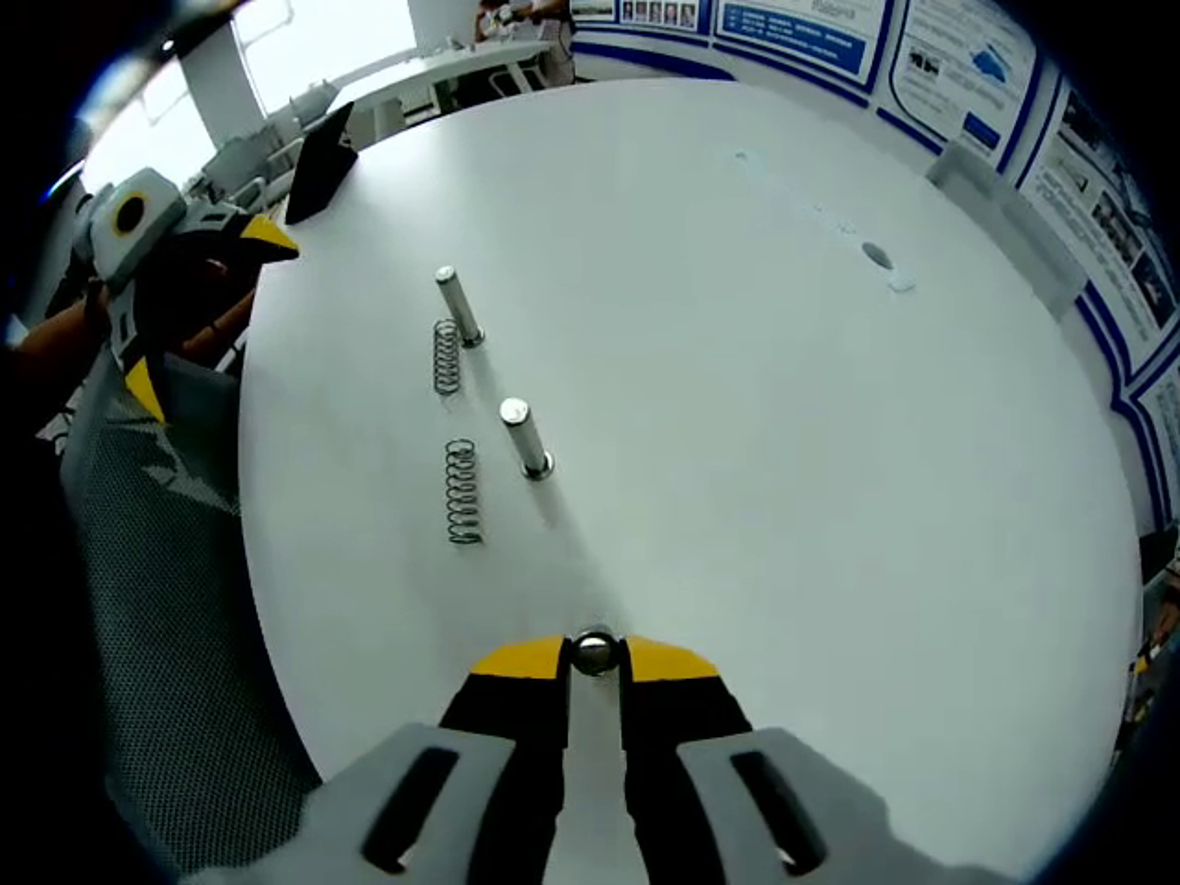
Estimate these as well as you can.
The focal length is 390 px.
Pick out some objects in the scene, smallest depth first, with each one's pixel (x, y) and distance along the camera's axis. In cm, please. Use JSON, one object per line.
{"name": "metal pin", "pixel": [447, 279], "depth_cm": 18.0}
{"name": "metal pin", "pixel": [537, 463], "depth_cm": 18.4}
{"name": "metal spring", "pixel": [461, 471], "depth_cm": 19.7}
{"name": "white table", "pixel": [705, 367], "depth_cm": 22.1}
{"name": "metal spring", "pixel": [447, 362], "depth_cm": 22.5}

